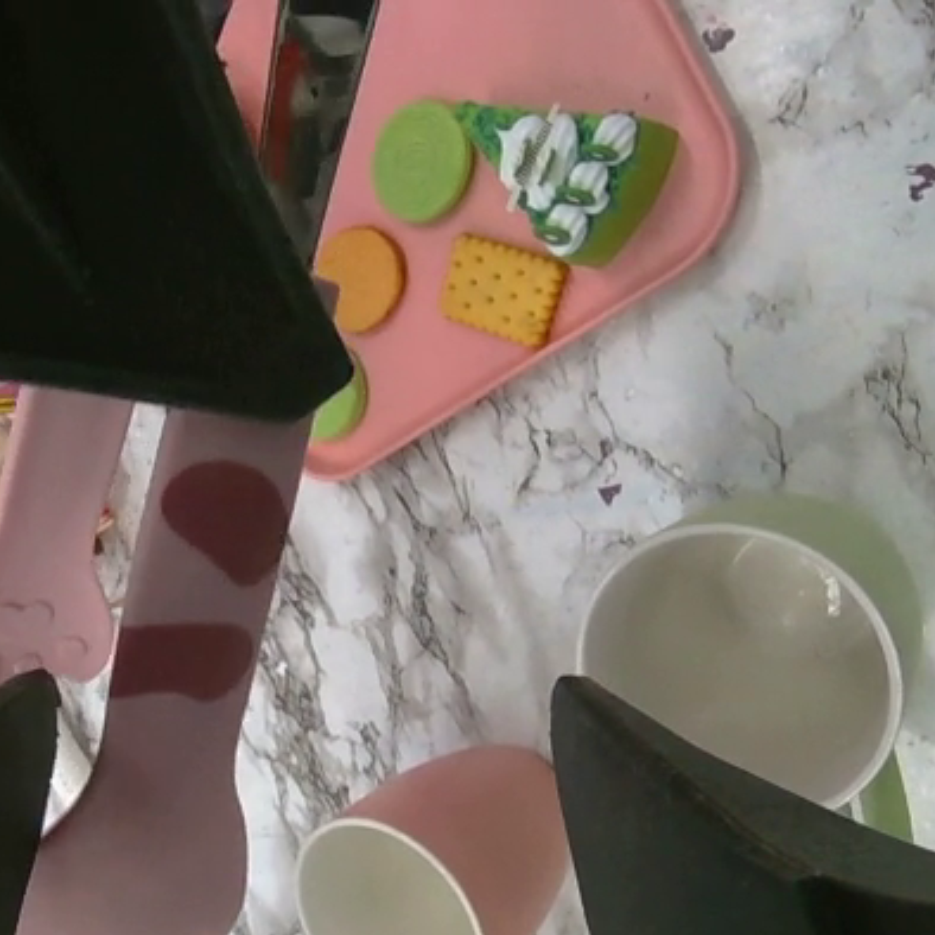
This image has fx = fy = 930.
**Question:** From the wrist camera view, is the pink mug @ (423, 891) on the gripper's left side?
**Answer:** no

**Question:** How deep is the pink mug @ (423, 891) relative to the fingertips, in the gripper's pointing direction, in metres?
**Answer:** 0.068 metres

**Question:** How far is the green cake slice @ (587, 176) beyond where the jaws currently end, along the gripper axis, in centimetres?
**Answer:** 20.2 centimetres

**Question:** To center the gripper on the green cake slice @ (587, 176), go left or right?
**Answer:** right

